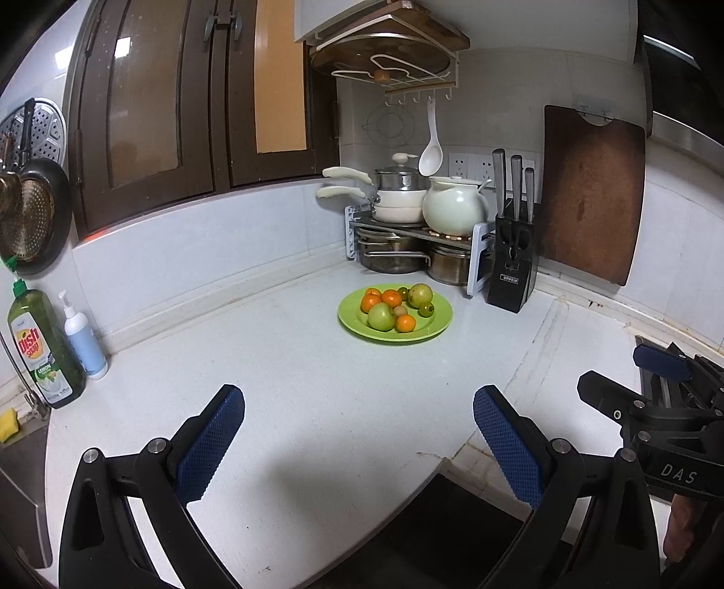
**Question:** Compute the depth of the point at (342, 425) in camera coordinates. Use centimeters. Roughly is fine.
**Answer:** 32 centimeters.

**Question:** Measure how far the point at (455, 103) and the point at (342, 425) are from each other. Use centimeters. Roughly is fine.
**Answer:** 82 centimeters.

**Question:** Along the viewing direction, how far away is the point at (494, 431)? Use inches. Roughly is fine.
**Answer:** 3 inches.

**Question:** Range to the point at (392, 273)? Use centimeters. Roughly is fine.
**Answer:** 74 centimeters.

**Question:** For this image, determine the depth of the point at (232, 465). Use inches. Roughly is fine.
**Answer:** 10 inches.

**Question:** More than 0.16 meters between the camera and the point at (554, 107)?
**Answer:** Yep.

